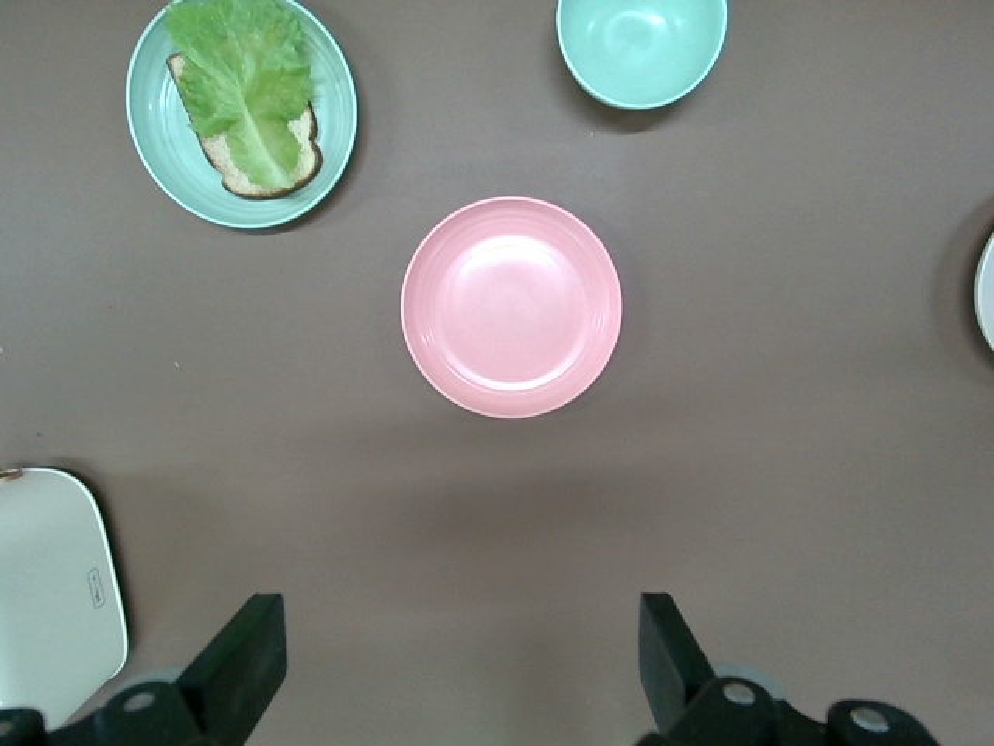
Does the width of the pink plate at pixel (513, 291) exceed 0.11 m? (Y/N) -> Y
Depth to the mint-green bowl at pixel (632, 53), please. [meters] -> 0.52 m
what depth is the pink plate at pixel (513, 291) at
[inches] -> 22 in
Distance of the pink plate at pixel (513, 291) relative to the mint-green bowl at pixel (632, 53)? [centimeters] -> 23 cm
